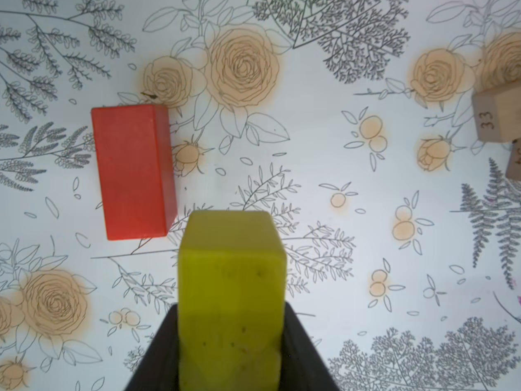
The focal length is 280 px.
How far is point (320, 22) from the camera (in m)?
0.147
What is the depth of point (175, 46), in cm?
14.9
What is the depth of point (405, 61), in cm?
15.0
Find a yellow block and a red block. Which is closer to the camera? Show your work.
Yellow block: at (231, 257), depth ≈ 6.9 cm
Red block: at (132, 130), depth ≈ 12.6 cm
Comparison: 6.9 < 12.6
Closer to the camera: yellow block
